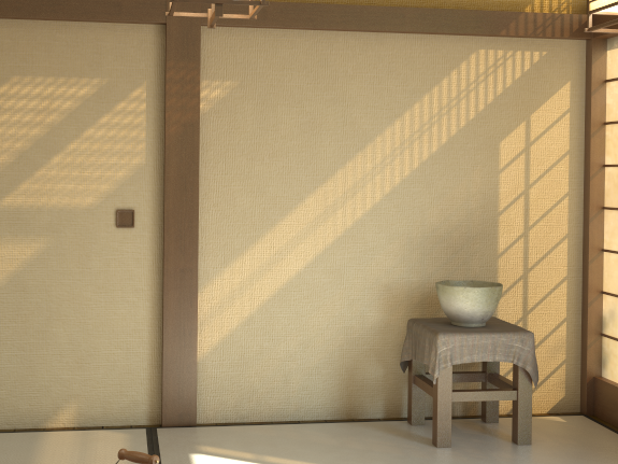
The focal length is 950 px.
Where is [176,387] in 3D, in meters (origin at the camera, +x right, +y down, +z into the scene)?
(-0.73, 0.85, 5.29)

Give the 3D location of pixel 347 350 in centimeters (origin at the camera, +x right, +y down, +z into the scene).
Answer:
(22, 68, 555)

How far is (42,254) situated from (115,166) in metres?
0.62

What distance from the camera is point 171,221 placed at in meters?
5.23

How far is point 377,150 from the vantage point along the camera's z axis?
5509 mm

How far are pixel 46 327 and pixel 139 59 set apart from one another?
1.56 meters

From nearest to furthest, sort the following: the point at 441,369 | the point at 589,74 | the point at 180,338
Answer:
the point at 441,369 → the point at 180,338 → the point at 589,74

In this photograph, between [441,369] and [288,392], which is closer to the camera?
[441,369]

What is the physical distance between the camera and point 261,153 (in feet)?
17.6

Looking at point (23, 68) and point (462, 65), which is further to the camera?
point (462, 65)

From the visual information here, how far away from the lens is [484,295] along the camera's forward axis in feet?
16.6

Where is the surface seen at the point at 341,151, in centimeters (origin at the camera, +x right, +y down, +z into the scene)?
(18, -46, 547)

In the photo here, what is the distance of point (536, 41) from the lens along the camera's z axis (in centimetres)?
565

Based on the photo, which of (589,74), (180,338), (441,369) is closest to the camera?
(441,369)

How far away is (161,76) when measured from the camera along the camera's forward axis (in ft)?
17.2

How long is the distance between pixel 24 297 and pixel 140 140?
42.0 inches

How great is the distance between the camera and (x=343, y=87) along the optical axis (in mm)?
5446

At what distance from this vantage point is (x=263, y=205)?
5.40 metres

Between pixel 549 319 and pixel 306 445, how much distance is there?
1.75 m

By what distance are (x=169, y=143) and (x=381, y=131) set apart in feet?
4.02

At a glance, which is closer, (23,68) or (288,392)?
(23,68)

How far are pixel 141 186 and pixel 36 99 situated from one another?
29.2 inches

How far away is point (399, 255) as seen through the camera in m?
5.57
